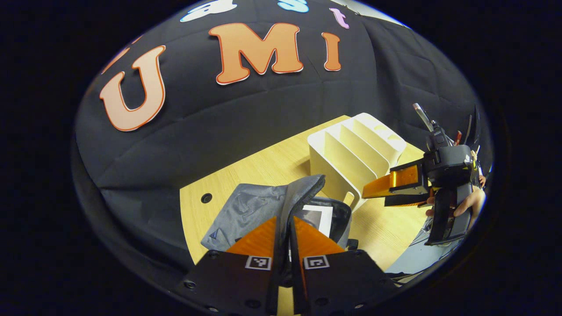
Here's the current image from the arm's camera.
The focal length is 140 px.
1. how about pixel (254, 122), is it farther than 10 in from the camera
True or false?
True.
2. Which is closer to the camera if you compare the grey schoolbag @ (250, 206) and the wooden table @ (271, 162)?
grey schoolbag
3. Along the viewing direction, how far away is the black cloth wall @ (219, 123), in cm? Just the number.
49.8
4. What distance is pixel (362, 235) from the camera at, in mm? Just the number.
322
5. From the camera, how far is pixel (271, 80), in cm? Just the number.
48.9
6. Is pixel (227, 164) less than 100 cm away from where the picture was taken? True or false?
True.
